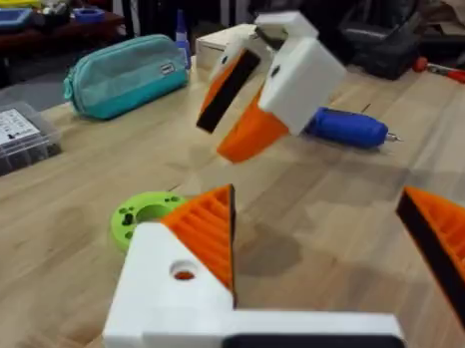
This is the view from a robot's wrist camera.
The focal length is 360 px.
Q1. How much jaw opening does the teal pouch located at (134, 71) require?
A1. Around 104 mm across.

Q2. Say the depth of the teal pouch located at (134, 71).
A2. The teal pouch located at (134, 71) sits about 627 mm away.

